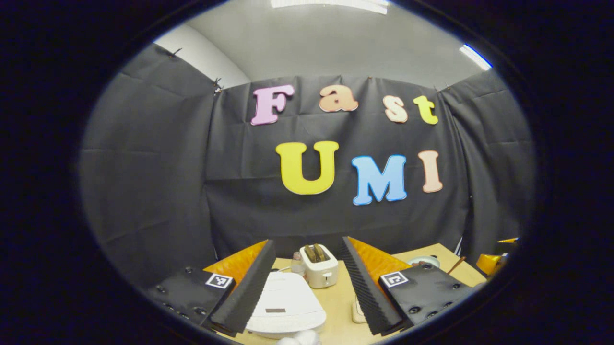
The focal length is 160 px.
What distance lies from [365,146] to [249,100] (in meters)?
0.93

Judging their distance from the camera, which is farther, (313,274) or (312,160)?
(312,160)

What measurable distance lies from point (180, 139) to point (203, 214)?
1.952 ft

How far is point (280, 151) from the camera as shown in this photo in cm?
92.3

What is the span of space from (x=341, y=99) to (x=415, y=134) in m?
0.61

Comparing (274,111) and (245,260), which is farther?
(274,111)

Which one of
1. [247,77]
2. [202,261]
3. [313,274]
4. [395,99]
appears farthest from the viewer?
[247,77]

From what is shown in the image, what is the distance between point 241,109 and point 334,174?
0.87m

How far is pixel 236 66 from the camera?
79.47 inches

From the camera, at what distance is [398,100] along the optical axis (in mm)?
892

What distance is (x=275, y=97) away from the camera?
3.283 feet

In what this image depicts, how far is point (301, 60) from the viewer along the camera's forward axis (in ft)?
6.44

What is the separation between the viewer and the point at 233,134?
96.4 cm

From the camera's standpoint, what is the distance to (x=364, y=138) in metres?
0.89

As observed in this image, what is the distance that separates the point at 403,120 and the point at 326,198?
0.84 m

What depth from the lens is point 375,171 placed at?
0.88 metres

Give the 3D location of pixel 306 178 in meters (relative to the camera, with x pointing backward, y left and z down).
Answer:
(-0.918, 0.007, 0.029)

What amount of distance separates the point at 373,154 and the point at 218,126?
1127 millimetres

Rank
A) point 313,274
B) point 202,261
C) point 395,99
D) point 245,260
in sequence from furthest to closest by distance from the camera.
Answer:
point 395,99, point 202,261, point 313,274, point 245,260

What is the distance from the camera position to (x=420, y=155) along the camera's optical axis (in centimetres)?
86.4

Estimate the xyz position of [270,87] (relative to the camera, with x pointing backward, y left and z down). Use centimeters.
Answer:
(-99.0, 28.9, -76.4)

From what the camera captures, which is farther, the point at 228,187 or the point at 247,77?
the point at 247,77

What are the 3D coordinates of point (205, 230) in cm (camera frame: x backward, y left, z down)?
(-82.6, 71.0, 44.7)
